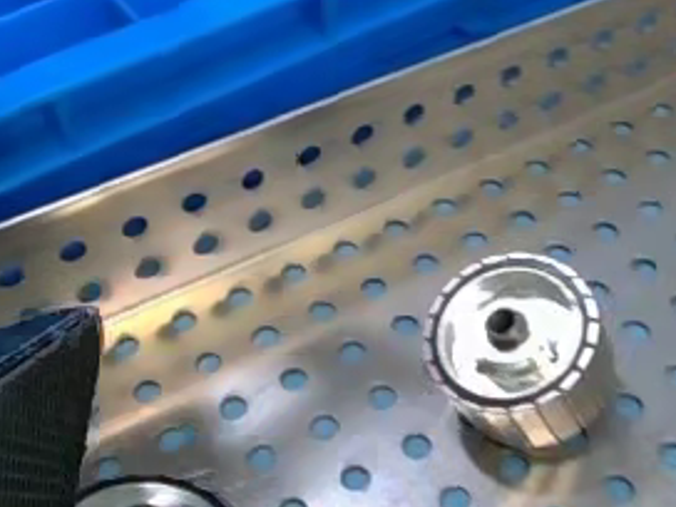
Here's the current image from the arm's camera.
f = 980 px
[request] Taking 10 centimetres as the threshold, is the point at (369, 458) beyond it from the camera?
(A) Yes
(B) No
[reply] A
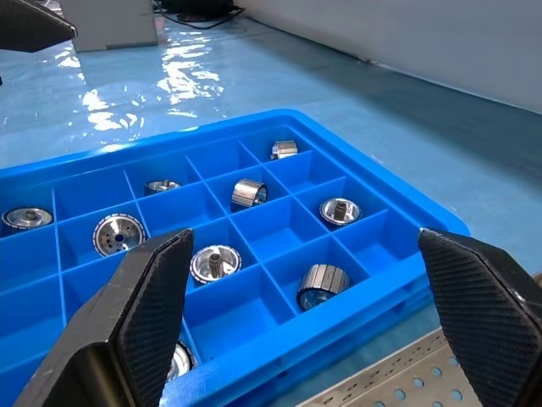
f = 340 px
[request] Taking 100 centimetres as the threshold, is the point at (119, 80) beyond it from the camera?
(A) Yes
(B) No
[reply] B
